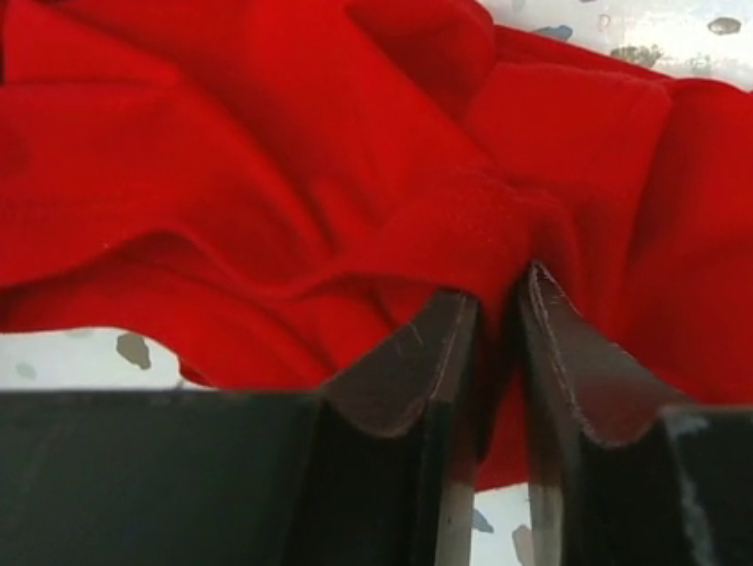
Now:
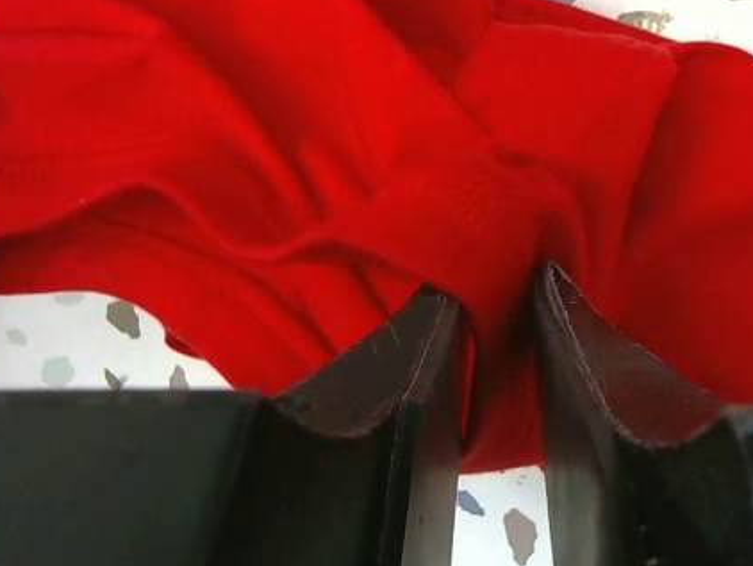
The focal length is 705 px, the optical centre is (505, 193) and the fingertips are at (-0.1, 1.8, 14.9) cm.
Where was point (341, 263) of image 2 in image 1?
[355, 293]
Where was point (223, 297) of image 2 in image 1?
[241, 330]
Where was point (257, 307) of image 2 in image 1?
[274, 340]
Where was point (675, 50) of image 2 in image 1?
[669, 86]
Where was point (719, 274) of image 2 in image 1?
[715, 298]
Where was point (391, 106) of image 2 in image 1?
[402, 146]
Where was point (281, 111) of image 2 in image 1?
[295, 152]
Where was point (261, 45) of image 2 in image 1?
[274, 89]
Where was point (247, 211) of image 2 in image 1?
[265, 249]
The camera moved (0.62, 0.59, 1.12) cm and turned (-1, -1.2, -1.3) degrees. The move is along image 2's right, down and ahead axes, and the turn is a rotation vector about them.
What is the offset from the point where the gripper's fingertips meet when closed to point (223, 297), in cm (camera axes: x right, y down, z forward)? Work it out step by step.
Same point in image 1: (241, 330)
Lens distortion: small
Corrected for the turn = (241, 330) rotated by (1, 1.2, 1.3) degrees = (256, 310)
Shift in x = 256 − 223 = 33 px
Pixels from centre = 256 − 505 = -249 px
Depth = (focal length × move right − pixels from centre × move ahead) / shift = (705 × 0.62 − (-249) × 1.12) / 33 = (437.1 − (-278.88)) / 33 = 715.98 / 33 = 21.7 cm
Right of the camera = (x − centre x) × depth / focal length = (223 − 505) × 21.7 / 705 = -8.7 cm
Down from the camera = (y − centre y) × depth / focal length = (297 − 193) × 21.7 / 705 = 3.2 cm
Offset = (right, down, depth) − fingertips = (-8.7, 3.2, 21.7) − (-0.1, 1.8, 14.9) = (-8.6, 1.4, 6.8) cm
Between the fingers? no
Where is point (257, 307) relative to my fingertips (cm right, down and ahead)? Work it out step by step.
Same point in image 1: (274, 340)
Lens distortion: small
Corrected for the turn = (274, 340) rotated by (1, 1.2, 1.3) degrees = (288, 321)
Shift in x = 288 − 257 = 31 px
Pixels from centre = 288 − 505 = -217 px
Depth = (focal length × move right − pixels from centre × move ahead) / shift = (705 × 0.62 − (-217) × 1.12) / 31 = (437.1 − (-243.04)) / 31 = 680.14 / 31 = 21.9 cm
Right of the camera = (x − centre x) × depth / focal length = (257 − 505) × 21.9 / 705 = -7.7 cm
Down from the camera = (y − centre y) × depth / focal length = (307 − 193) × 21.9 / 705 = 3.5 cm
Offset = (right, down, depth) − fingertips = (-7.7, 3.5, 21.9) − (-0.1, 1.8, 14.9) = (-7.6, 1.7, 7.0) cm
Between the fingers? no
